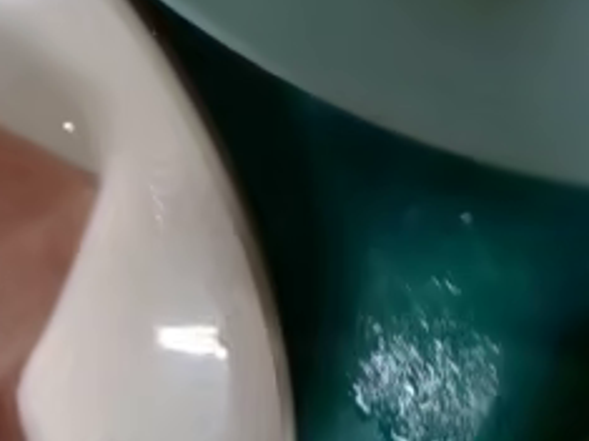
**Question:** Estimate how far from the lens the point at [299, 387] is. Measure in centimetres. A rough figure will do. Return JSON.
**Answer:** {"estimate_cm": 13}

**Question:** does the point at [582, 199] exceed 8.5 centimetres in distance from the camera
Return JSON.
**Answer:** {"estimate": true}

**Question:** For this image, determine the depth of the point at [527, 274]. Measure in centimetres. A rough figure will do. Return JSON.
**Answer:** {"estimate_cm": 11}

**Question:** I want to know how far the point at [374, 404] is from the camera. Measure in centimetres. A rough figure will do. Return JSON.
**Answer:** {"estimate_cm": 13}

